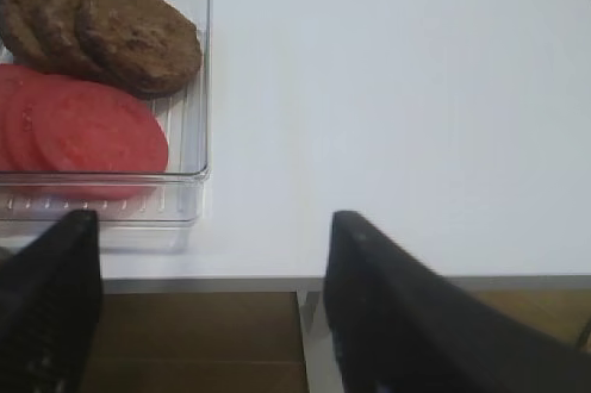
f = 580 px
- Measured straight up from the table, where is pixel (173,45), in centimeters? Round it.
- about 3 cm
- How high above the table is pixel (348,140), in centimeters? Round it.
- about 0 cm
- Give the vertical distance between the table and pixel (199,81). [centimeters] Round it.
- about 0 cm
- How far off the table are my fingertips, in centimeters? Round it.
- about 18 cm
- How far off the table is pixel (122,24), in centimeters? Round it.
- about 5 cm
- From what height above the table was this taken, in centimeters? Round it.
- about 29 cm
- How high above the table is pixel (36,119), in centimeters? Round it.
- about 5 cm
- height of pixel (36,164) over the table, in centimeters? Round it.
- about 4 cm
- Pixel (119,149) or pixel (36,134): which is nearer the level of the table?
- pixel (119,149)
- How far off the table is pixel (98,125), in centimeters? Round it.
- about 3 cm
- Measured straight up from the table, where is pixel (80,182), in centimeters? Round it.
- about 4 cm
